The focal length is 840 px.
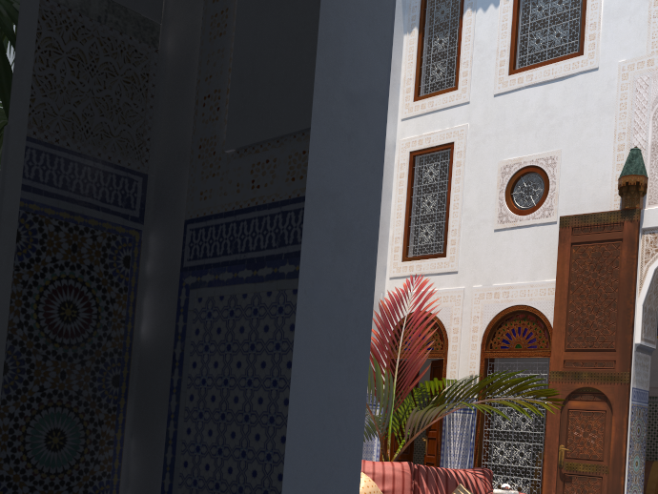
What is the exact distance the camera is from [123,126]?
5.38ft

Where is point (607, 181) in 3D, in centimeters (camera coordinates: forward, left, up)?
(612, -199, 46)

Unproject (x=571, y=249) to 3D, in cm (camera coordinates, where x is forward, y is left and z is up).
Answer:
(607, -175, -2)

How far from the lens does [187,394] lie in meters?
1.44

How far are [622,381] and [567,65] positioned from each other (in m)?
2.46

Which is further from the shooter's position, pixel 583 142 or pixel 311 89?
pixel 583 142

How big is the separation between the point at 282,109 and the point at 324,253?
0.37 meters

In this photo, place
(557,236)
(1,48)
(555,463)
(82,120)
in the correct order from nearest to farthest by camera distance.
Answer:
(82,120) < (1,48) < (555,463) < (557,236)

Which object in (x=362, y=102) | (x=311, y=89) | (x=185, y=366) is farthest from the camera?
(x=185, y=366)

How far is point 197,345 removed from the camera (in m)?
1.45

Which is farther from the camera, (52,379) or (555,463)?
(555,463)

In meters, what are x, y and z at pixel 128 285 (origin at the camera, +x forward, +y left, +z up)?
(1.60, 0.38, -0.07)

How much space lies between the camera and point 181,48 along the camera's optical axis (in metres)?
1.69

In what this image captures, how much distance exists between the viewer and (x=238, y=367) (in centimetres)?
136

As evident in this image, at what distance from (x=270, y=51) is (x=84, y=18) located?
1.27 feet

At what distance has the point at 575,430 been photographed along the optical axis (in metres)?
5.73

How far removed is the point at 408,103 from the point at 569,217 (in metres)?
2.10

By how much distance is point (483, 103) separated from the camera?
707 cm

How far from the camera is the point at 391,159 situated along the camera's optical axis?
7588mm

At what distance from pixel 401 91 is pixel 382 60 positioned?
260 inches

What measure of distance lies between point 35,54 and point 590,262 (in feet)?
16.5

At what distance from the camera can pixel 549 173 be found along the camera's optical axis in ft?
21.2

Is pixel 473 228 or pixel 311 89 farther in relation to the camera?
pixel 473 228
